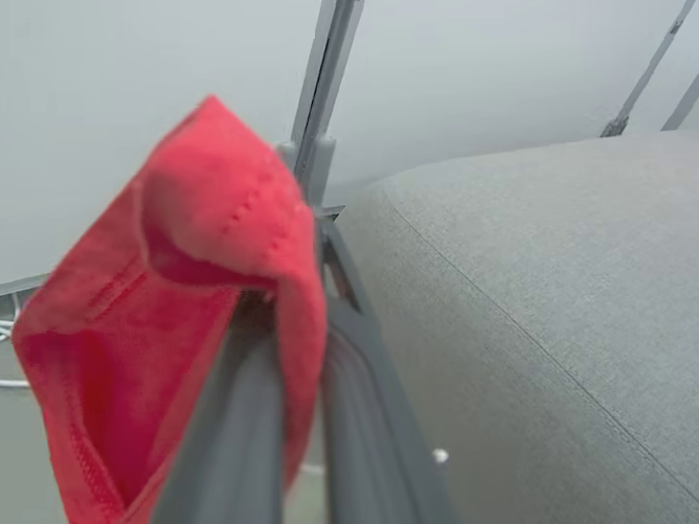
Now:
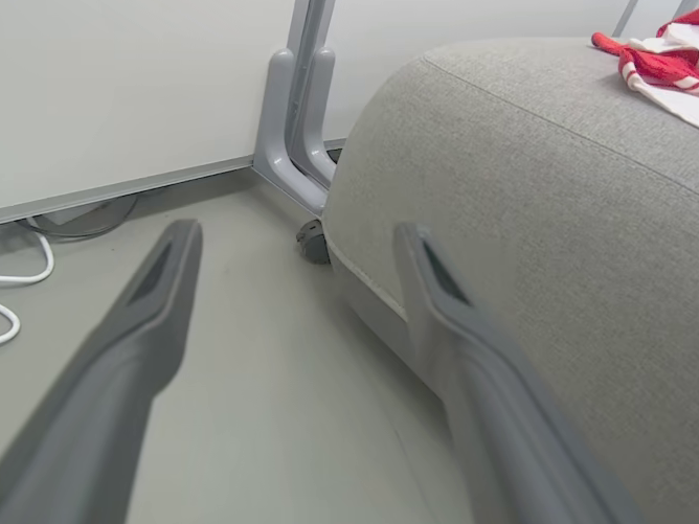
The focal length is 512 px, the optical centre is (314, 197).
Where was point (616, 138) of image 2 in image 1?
[504, 293]
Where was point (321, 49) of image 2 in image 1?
[323, 139]
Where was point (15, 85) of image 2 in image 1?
[64, 186]
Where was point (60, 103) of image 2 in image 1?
[98, 195]
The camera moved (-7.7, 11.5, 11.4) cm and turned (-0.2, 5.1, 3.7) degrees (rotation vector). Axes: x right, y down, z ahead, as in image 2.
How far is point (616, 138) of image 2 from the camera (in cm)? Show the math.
Match in image 1: (504, 293)
Lens distortion: small
Corrected for the turn = (504, 293) rotated by (0.2, -5.1, -3.7) degrees = (459, 278)
Parallax in x = 459 - 616 = -157 px
Pixels from centre = 459 - 314 = 145 px
Depth = (focal length * move right - pixels from centre * move ahead) / parallax = (512 * (-7.7) - 145 * 11.4) / (-157) = (-3942.4 - 1653) / (-157) = -5595.4 / (-157) = 35.6 cm
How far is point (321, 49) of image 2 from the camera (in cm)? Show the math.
Match in image 1: (323, 139)
Lens distortion: small
Corrected for the turn = (323, 139) rotated by (0.2, -5.1, -3.7) degrees = (274, 138)
Parallax in y = 138 - 49 = 89 px
Pixels from centre = 138 - 197 = -59 px
Depth = (focal length * move down - pixels from centre * move ahead) / parallax = (512 * 11.5 - (-59) * 11.4) / 89 = (5888 - (-672.6)) / 89 = 6560.6 / 89 = 73.7 cm
